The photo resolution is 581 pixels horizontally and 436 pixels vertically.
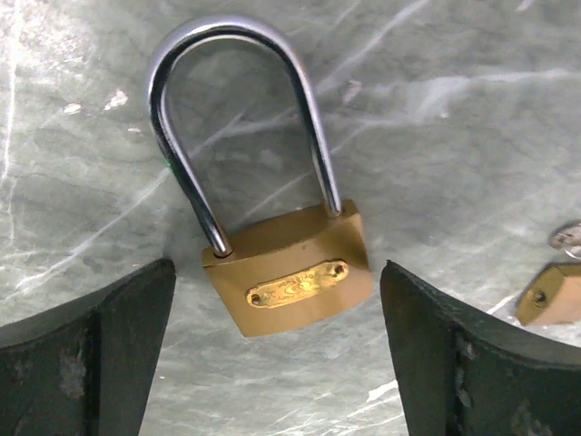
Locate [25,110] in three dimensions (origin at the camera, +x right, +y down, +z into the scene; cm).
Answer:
(-7.4, -3.0, 10.9)

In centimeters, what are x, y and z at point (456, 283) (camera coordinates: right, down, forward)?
(7.7, 3.0, 18.0)

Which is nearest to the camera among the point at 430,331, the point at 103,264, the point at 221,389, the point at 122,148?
the point at 430,331

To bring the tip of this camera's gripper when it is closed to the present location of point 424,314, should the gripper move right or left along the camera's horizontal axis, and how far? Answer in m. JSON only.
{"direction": "right", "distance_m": 0.039}

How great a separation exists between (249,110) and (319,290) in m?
0.069

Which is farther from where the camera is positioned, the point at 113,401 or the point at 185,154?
the point at 185,154

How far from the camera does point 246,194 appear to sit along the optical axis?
0.136 metres

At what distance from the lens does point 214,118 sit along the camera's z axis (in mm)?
117

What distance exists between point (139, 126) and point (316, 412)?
20.6cm

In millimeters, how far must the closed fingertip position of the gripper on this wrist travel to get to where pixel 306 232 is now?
22

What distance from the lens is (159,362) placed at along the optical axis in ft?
0.628

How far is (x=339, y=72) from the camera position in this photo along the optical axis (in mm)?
113

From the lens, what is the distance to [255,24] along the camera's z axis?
0.102 m

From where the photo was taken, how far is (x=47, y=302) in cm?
15.7

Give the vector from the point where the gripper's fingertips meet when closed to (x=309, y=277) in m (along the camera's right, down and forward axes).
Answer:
(0.012, 0.003, -0.009)

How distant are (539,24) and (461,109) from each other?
3.0 centimetres

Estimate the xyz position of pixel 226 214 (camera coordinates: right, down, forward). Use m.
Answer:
(-0.023, -0.001, 0.140)

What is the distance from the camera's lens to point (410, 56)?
113mm

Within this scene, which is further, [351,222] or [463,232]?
[463,232]

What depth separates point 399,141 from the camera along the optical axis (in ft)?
0.426

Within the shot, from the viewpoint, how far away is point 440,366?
8.7 centimetres

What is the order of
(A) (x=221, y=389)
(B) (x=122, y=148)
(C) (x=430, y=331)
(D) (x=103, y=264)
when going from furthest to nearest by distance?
(A) (x=221, y=389), (D) (x=103, y=264), (B) (x=122, y=148), (C) (x=430, y=331)

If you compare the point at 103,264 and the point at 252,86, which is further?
the point at 103,264

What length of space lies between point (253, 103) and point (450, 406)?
0.304ft

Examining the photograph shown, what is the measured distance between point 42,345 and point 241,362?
140 millimetres

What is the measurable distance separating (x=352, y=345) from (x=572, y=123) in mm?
136

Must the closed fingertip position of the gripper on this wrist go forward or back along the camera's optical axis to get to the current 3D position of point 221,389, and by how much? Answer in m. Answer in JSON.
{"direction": "forward", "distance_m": 0.064}
